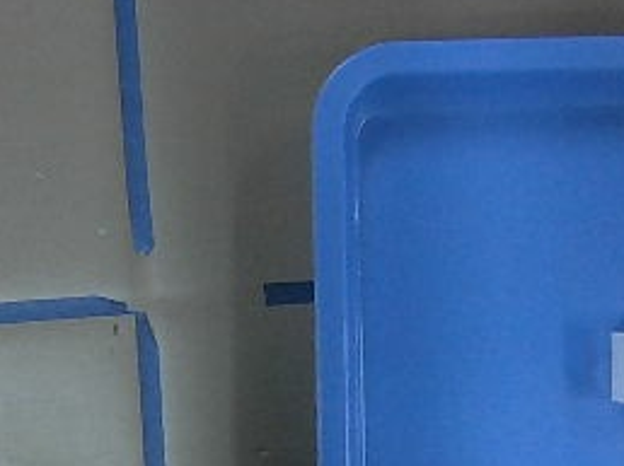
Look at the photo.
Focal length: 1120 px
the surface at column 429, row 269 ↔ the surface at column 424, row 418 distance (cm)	7
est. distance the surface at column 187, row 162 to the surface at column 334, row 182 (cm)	7
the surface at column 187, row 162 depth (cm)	53
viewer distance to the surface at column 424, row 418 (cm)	53
